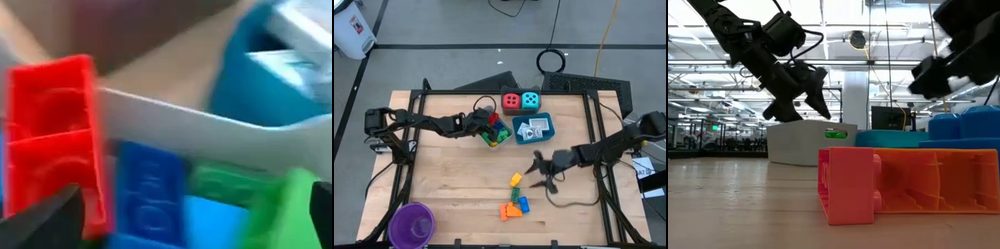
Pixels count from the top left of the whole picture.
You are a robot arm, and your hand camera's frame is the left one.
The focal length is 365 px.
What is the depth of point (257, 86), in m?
0.178
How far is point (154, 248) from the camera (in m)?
0.131
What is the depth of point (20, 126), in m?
0.131
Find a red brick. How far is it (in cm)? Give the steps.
Position in the image: (53, 139)
Edges: (5, 153), (100, 145)
Size in pixels = sqrt((100 - 5)**2 + (153 - 145)**2) = 95 px
True size ~ 3.2 cm
Depth = focal length * true size / size in pixels = 365 * 3.2 / 95 = 12.3 cm
